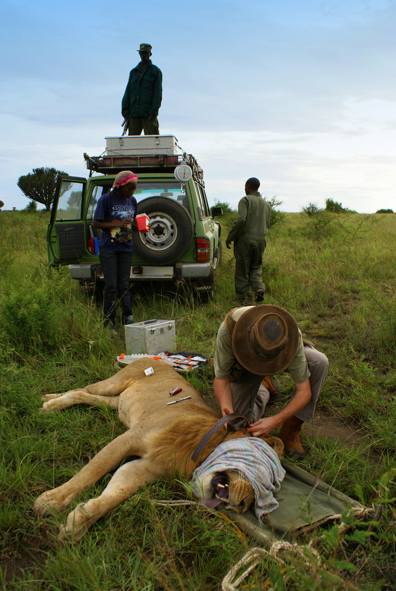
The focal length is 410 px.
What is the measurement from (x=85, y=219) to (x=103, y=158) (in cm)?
93

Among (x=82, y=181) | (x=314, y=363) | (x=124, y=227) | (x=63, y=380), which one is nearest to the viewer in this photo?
(x=314, y=363)

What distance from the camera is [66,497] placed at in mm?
2104

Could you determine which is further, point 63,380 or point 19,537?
point 63,380

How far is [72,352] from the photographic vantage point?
13.0 ft

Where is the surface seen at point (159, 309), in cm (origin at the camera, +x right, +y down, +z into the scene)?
(-53, 19, 558)

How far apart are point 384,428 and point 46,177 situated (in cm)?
2410

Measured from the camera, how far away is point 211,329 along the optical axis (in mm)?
4926

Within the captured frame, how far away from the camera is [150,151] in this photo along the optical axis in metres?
5.79

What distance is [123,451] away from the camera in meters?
2.35

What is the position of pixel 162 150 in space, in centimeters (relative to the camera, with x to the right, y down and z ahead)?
(-50, -207, 580)

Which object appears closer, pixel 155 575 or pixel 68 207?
pixel 155 575

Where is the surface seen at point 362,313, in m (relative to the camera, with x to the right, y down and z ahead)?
(2.03, 0.23, 5.01)

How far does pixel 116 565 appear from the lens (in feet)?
5.81

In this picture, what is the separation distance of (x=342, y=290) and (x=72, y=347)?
164 inches

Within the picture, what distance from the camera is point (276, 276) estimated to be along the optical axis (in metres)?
7.29

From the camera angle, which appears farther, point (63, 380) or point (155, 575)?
point (63, 380)

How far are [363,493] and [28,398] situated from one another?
2373 millimetres

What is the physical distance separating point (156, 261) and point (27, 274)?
2.40m

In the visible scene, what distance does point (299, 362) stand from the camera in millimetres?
2568

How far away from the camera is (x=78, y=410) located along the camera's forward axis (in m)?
3.03

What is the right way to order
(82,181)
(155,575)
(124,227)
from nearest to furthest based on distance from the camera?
(155,575) < (124,227) < (82,181)

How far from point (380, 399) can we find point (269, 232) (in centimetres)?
1093
